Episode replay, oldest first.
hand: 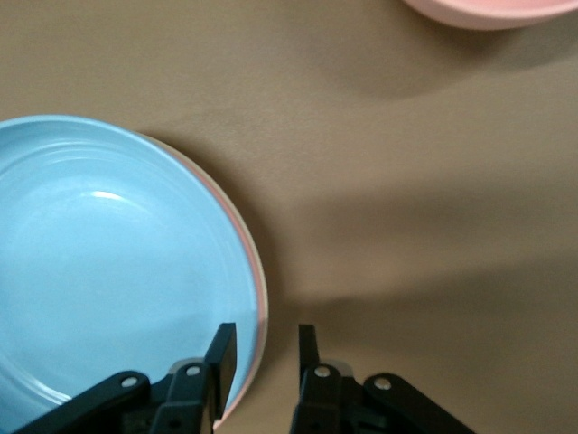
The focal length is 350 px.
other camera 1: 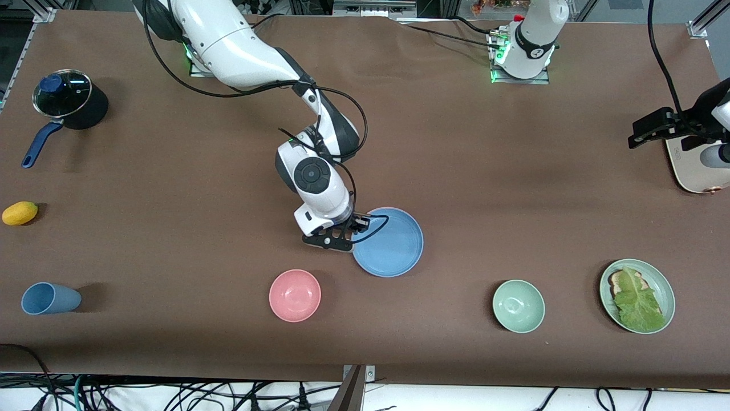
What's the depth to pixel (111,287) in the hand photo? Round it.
8 inches

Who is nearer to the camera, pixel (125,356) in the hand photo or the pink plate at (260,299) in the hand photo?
the pink plate at (260,299) in the hand photo

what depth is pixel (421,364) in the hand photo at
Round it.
8 inches

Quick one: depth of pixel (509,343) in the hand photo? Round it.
8 inches

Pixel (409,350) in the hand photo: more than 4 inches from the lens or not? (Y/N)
Y

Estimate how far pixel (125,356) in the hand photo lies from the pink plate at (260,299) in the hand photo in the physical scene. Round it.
4 inches

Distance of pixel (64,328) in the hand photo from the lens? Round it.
9 inches

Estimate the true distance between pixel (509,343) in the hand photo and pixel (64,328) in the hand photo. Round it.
11 inches

